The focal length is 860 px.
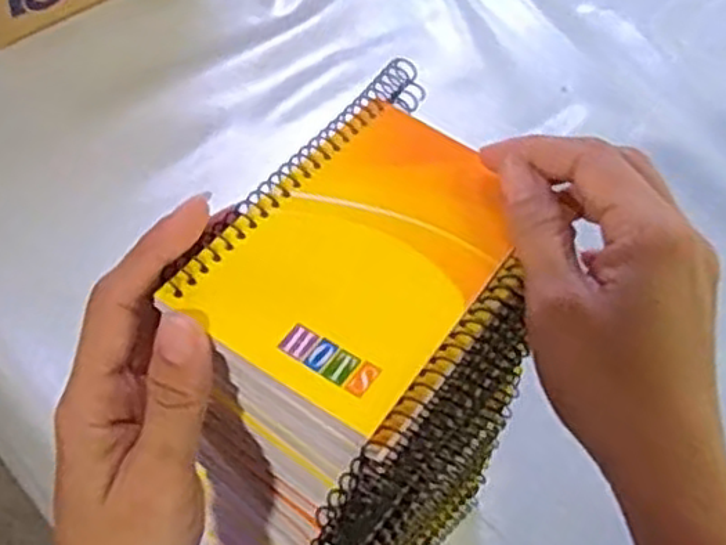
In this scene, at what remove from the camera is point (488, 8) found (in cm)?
85.2

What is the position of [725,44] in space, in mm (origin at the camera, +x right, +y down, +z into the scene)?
(353, -222, 855)

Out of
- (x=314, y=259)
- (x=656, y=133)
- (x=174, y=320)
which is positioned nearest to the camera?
(x=174, y=320)

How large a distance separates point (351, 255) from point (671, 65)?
2.074ft

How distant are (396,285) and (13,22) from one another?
1.865ft

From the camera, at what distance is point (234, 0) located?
810 mm

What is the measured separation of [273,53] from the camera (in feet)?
2.543

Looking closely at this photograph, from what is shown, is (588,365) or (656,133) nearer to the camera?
(588,365)

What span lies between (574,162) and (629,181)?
2.1 cm

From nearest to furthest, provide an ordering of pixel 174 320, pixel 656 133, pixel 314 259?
pixel 174 320, pixel 314 259, pixel 656 133

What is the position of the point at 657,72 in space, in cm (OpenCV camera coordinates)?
(27.2, -18.5, 80.8)

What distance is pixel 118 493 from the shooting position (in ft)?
0.858

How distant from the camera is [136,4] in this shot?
77.0cm

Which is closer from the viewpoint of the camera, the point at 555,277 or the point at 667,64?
the point at 555,277

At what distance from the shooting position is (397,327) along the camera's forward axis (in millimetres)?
274

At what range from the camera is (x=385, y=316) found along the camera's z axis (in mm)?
277

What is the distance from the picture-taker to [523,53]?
80.8 cm

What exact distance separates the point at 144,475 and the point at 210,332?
48 millimetres

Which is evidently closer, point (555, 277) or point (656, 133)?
point (555, 277)

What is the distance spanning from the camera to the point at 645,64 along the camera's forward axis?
817 mm

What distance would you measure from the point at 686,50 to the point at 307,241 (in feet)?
2.194

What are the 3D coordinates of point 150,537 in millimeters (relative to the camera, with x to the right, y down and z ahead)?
(-66, 82, 263)

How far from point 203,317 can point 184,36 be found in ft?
1.827
